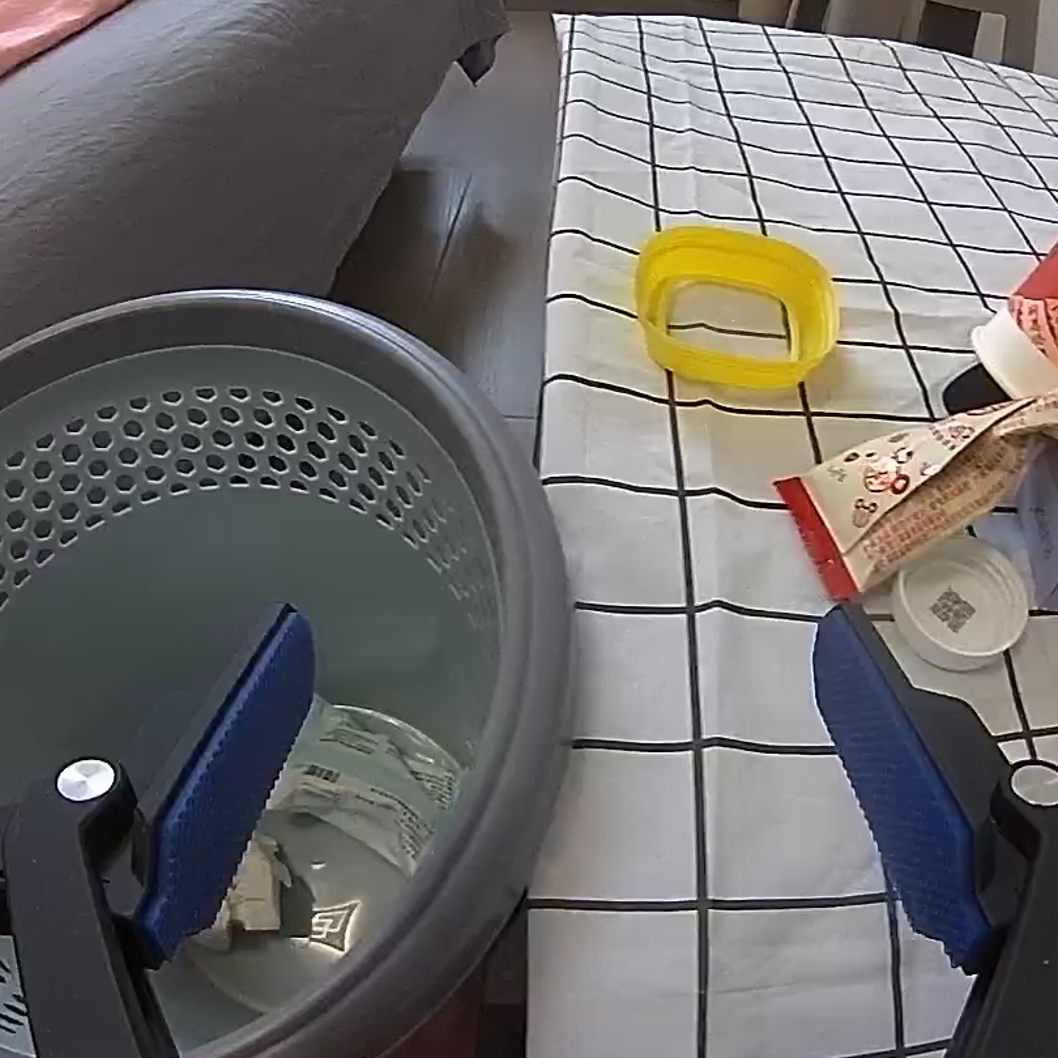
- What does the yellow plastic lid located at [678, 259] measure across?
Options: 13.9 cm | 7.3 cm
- 7.3 cm
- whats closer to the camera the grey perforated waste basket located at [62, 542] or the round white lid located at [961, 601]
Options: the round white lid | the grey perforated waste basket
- the round white lid
